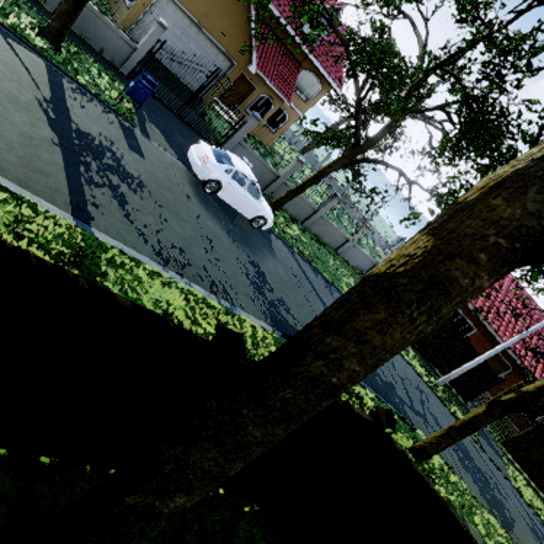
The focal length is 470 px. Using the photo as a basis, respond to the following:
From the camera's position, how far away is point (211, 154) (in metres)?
16.1

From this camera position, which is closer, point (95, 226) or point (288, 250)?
point (95, 226)

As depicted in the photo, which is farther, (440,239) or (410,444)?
(410,444)

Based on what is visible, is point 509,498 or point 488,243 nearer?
point 488,243

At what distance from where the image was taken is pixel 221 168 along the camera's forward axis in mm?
16005

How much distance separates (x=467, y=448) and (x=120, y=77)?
867 inches

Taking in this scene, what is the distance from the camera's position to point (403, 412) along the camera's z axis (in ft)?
61.3

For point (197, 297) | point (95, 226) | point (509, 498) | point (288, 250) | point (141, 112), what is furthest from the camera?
point (509, 498)

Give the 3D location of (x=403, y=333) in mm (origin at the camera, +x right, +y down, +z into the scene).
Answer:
(715, 334, 2793)

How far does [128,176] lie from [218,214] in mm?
4594

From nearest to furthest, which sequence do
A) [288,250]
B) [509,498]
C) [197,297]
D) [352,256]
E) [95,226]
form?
[95,226], [197,297], [288,250], [509,498], [352,256]

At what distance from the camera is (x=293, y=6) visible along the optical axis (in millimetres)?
11137

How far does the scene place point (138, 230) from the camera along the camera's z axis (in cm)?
1045

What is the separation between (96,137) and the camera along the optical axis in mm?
11756

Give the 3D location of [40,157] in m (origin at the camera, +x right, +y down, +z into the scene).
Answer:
(-4.79, -2.38, 8.87)

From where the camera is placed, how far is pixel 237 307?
1236 centimetres

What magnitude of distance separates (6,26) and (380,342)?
13.7 metres

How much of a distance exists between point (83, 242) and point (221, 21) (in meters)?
17.4

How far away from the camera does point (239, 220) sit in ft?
57.5

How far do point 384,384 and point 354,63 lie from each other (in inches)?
547

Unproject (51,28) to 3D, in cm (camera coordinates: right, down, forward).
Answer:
(-666, -741, 1283)

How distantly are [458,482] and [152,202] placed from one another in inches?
583

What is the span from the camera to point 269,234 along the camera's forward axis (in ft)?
65.0
